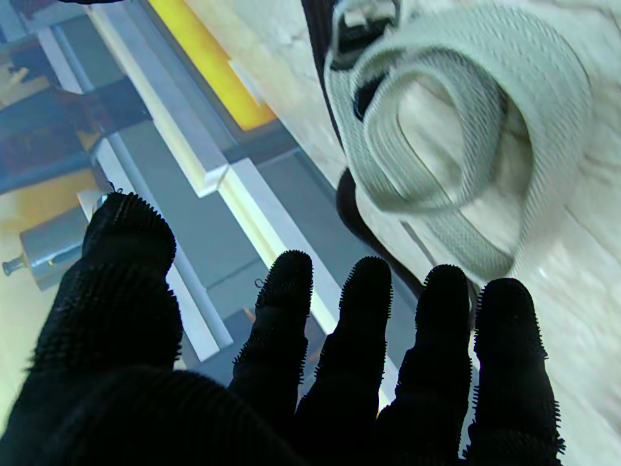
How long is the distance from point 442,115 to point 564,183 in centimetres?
9.5

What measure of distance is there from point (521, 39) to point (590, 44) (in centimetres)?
2.5

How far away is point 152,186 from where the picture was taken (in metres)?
0.542

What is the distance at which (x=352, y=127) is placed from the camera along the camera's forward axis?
281mm

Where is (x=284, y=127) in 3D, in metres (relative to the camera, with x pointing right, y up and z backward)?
(-0.044, 0.179, -0.610)

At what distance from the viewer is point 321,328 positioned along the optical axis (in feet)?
1.492

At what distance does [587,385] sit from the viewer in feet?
0.835

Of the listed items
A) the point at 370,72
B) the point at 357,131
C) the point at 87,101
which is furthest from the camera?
the point at 87,101

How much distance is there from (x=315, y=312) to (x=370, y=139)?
0.858 feet

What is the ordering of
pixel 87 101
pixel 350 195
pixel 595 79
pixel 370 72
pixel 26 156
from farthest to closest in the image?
1. pixel 87 101
2. pixel 26 156
3. pixel 350 195
4. pixel 370 72
5. pixel 595 79

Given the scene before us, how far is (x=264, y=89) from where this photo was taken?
59.0 centimetres

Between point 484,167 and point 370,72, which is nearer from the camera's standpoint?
point 484,167

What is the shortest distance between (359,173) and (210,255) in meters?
0.291

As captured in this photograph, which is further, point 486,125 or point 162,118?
point 162,118

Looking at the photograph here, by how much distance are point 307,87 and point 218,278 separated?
0.268m

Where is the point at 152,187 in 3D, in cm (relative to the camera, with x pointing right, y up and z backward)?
(-23.6, 6.8, -54.2)

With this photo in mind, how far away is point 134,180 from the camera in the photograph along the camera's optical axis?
54.6 centimetres

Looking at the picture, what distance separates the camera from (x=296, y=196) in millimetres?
548

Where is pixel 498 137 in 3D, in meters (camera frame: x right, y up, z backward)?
(0.098, 0.050, -0.182)

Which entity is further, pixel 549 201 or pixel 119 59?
pixel 119 59

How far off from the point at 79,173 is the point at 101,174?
31 millimetres

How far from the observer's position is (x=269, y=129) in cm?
60.6

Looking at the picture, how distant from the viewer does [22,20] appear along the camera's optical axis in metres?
0.704
